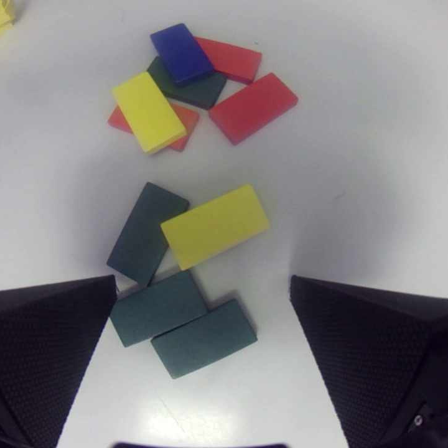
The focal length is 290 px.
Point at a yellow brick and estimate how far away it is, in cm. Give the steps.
Pixel: (224, 221)
Edge pixels: (170, 248), (260, 205)
Size in pixels = sqrt((260 - 170)**2 + (248 - 205)**2) = 100 px
Real size ~ 4.2 cm
Distance from the camera = focal length * real size / size in pixels = 290 * 4.2 / 100 = 12.2 cm
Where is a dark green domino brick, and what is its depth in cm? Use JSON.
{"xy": [196, 344], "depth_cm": 11.2}
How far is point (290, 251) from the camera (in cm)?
12.3
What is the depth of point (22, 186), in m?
0.136
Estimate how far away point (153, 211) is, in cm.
12.4
